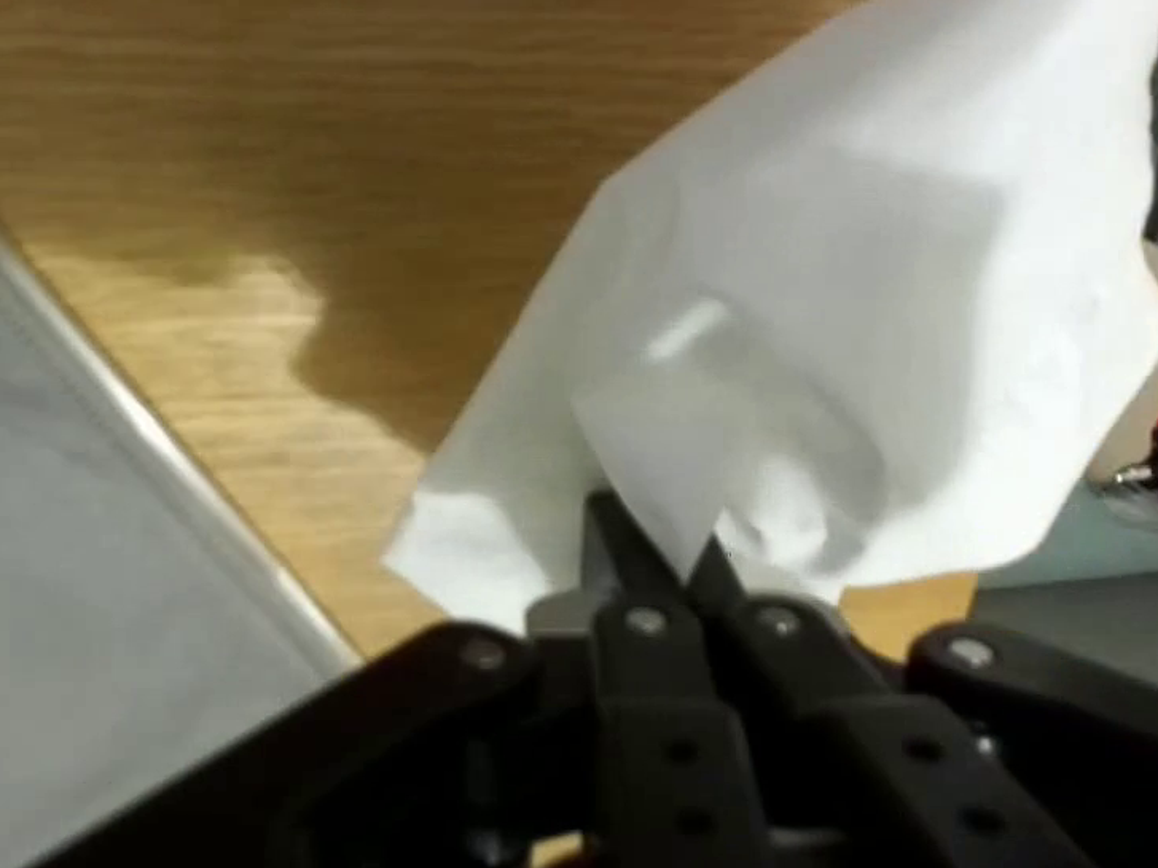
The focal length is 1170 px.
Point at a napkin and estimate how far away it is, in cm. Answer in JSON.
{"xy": [832, 349], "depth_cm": 13.5}
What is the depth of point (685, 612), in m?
0.131
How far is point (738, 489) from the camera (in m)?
0.143
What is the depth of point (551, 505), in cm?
16.7
